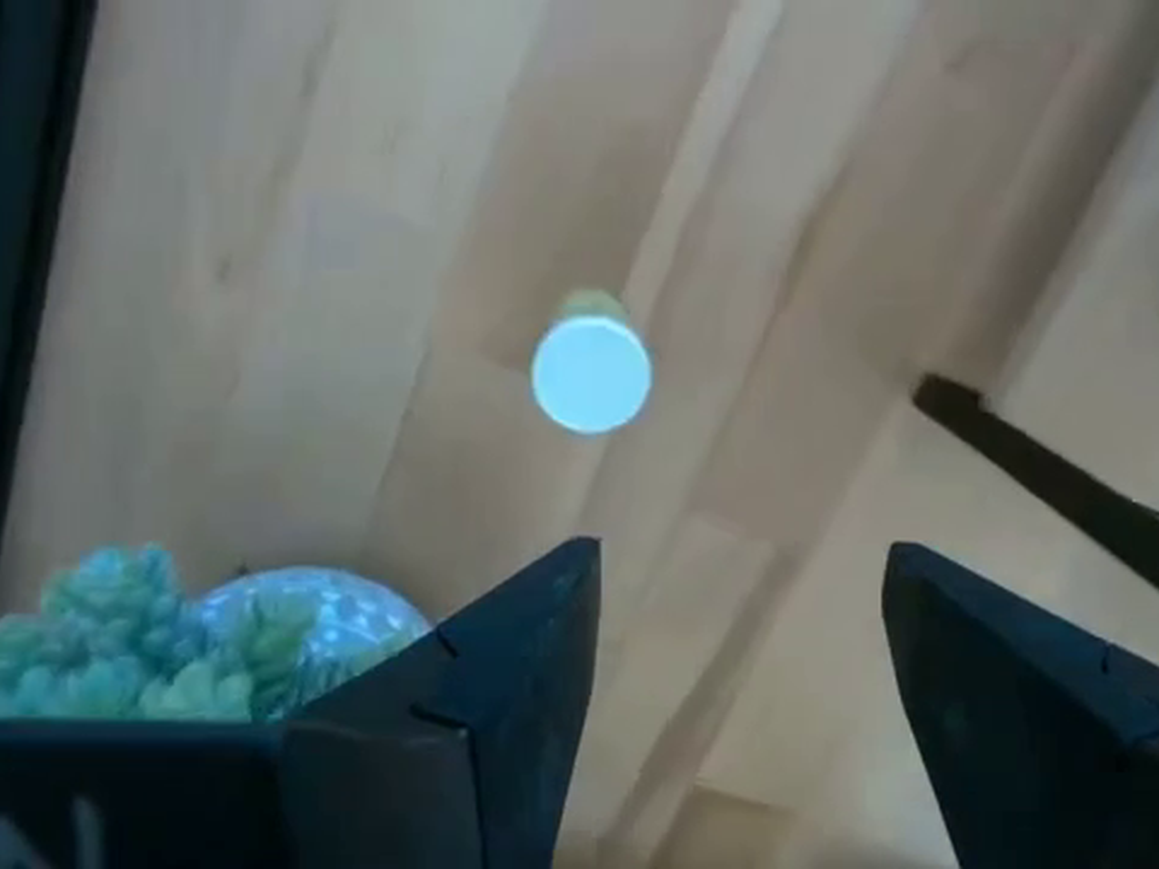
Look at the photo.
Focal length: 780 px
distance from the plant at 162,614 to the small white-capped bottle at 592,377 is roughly 108 mm
